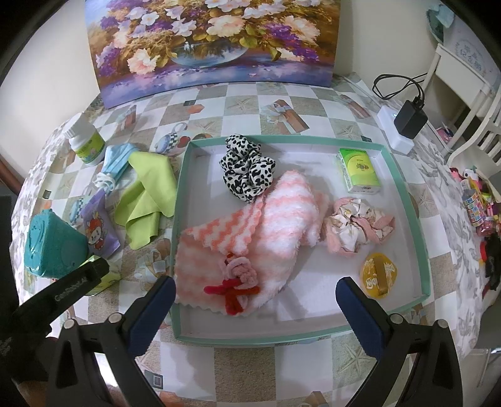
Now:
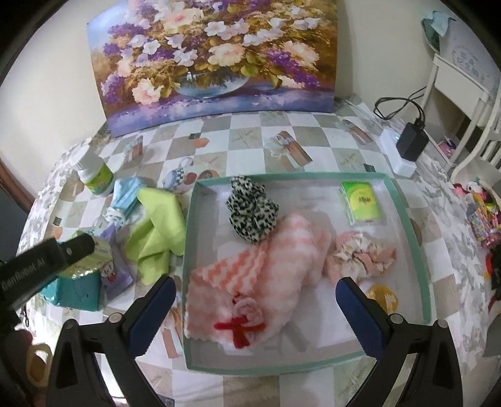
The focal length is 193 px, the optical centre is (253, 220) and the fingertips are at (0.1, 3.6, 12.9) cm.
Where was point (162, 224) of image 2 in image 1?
[153, 186]
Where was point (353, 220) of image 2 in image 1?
[350, 186]
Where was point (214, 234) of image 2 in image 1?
[206, 194]
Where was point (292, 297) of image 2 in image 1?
[289, 258]
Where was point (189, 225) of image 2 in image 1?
[181, 184]
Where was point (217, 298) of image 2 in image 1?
[208, 259]
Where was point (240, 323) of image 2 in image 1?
[232, 285]
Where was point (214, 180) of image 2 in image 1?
[208, 140]
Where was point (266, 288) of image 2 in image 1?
[261, 248]
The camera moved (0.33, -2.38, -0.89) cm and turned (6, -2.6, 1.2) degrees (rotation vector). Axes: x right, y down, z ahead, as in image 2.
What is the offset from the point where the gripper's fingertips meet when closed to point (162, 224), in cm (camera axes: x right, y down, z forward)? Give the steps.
Match in image 1: (153, 186)
Lens distortion: too large to triangulate
Estimated depth ≈ 24.8 cm
Right of the camera ≈ -12.8 cm
Down from the camera ≈ 0.5 cm
Offset = (right, down, depth) - fingertips = (-12.8, 0.5, 24.8) - (0.1, 3.6, 12.9) = (-12.9, -3.1, 11.9) cm
Between the fingers? no
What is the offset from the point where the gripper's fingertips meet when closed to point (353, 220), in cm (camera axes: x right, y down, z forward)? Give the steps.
Match in image 1: (350, 186)
Lens distortion: too large to triangulate
Estimated depth ≈ 22.9 cm
Right of the camera ≈ 13.0 cm
Down from the camera ≈ 0.0 cm
Offset = (right, down, depth) - fingertips = (13.0, 0.0, 22.9) - (0.1, 3.6, 12.9) = (12.9, -3.6, 10.0) cm
Between the fingers? no
